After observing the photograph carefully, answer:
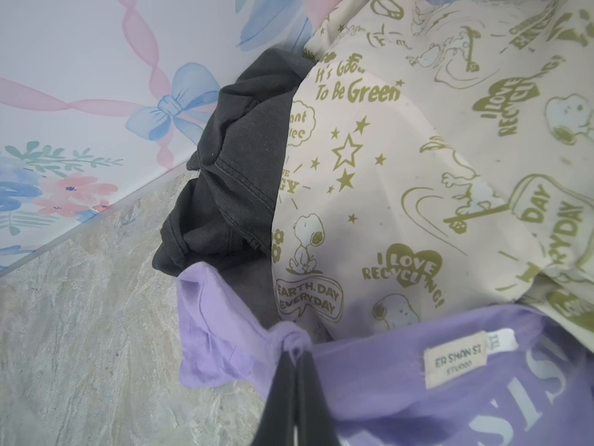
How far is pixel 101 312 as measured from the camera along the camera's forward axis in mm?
418

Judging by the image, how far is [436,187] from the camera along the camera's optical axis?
0.156 metres

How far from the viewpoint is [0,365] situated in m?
0.494

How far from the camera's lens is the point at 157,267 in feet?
0.941

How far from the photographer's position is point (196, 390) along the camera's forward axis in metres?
0.330

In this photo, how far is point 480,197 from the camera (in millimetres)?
146

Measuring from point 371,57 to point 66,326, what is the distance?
60.9cm

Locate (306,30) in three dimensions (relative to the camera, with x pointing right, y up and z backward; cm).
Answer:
(1.1, 21.2, -29.3)

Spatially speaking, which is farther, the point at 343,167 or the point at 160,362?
the point at 160,362

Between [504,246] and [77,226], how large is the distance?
2.156 ft

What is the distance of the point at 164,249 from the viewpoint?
284 millimetres

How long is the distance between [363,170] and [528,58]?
0.400 ft

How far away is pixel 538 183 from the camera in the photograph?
134 millimetres

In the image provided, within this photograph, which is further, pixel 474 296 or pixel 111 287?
pixel 111 287

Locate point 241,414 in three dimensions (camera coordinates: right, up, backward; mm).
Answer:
(-68, -218, -303)

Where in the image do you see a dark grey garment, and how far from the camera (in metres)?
[227,173], 0.246 metres

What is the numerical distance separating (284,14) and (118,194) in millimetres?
404

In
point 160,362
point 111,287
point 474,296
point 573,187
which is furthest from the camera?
point 111,287
